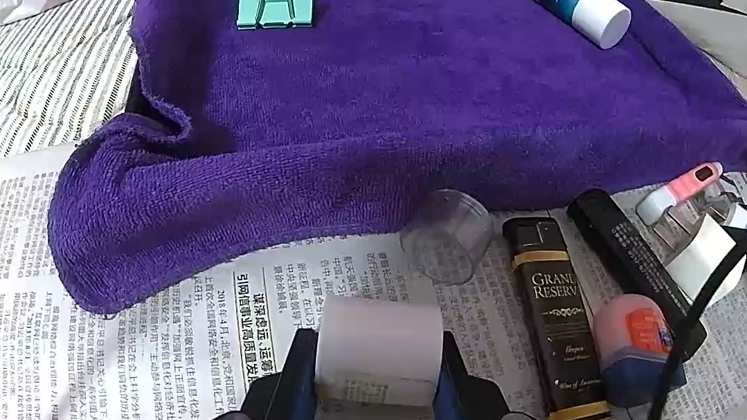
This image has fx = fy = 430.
Locate the spread newspaper with one point.
(102,401)
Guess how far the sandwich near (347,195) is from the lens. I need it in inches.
I can't tell, because I don't see any sandwich.
